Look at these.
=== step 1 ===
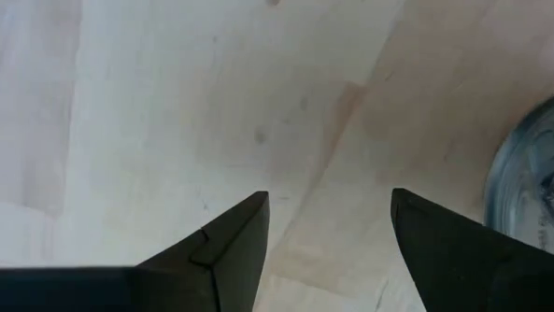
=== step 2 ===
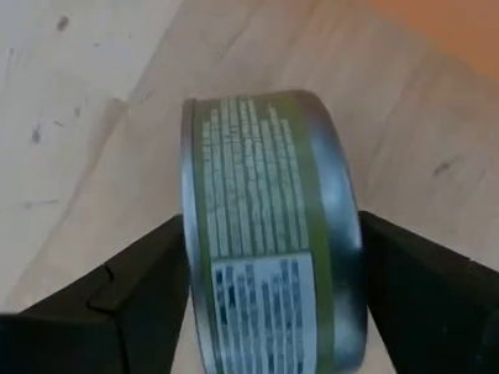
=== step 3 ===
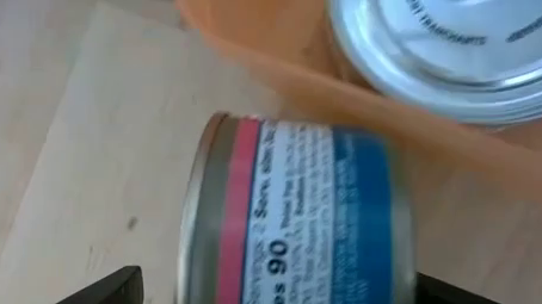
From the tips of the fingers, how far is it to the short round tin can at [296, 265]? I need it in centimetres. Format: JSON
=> {"value_cm": 4.2}
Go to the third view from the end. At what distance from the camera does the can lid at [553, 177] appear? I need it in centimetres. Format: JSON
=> {"value_cm": 11.1}
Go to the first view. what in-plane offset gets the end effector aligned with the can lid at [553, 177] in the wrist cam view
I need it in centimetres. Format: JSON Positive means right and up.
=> {"right_cm": 8.3, "up_cm": 0.7}
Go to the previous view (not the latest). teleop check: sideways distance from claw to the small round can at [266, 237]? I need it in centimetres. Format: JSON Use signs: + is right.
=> {"right_cm": -0.3}
